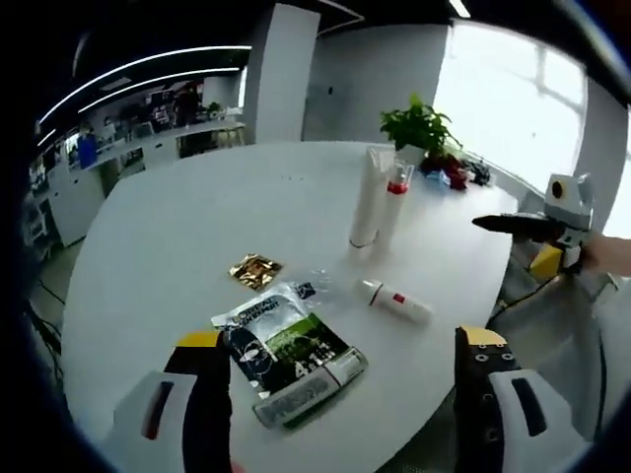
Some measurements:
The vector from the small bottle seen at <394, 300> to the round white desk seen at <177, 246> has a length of 0.38 m.
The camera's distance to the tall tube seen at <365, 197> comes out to 0.28 m.
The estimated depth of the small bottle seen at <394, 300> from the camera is 0.26 m.
